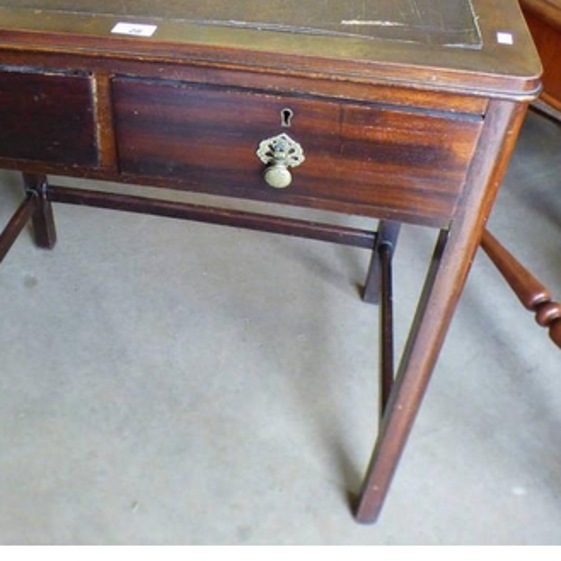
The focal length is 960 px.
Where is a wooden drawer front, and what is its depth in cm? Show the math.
Position in the image: (326, 138)
Edges: (118, 125), (466, 169)
Size in the image = sqrt((466 - 118)^2 + (169 - 125)^2) = 351 px
True size: about 34.3 cm
Depth = focal length * true size / size in the image = 960 * 34.3 / 351 = 93.8 cm
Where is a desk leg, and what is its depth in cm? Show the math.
Position in the image: (440, 302)
Edges: (362, 520), (508, 104)
Size in the image = sqrt((508 - 362)^2 + (520 - 104)^2) = 441 px
True size: about 45.4 cm
Depth = focal length * true size / size in the image = 960 * 45.4 / 441 = 98.8 cm
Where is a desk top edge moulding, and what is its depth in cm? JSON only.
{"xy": [178, 82], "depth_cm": 93.2}
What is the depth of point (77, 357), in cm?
151.3
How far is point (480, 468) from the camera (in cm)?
132.4
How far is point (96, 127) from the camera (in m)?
0.985
